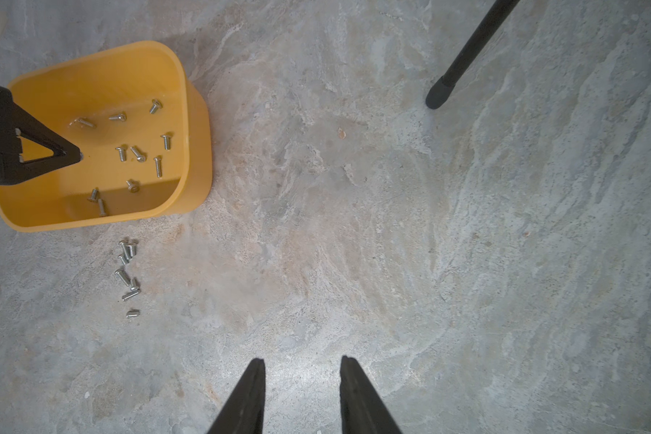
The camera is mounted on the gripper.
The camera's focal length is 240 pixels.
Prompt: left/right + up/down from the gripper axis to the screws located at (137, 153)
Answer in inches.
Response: The gripper should go 8.4 in to the left and 1.2 in up.

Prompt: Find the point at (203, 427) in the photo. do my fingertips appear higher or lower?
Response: The fingertips are higher in the photo.

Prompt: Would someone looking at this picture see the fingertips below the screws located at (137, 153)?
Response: Yes.

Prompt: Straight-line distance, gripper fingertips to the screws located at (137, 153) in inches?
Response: Something like 13.2 in.

